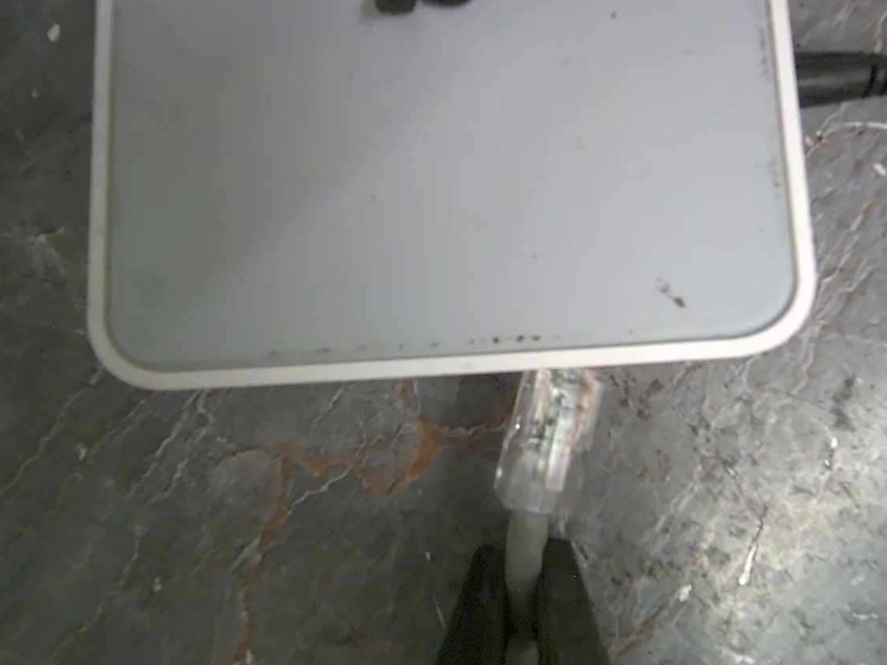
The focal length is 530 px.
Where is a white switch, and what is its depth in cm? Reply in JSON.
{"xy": [448, 156], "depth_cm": 8.2}
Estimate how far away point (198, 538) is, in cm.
10.1
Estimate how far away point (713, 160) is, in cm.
8.1
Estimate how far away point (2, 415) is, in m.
0.103
